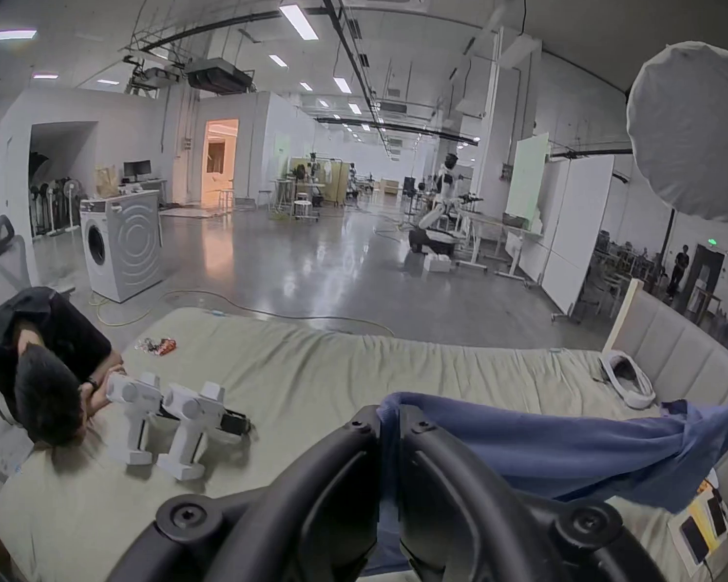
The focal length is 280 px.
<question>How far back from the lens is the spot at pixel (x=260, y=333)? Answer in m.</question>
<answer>0.93 metres</answer>
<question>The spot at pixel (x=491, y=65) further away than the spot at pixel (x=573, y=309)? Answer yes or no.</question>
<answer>Yes</answer>
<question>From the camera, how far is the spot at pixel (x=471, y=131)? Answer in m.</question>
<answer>5.82 metres</answer>
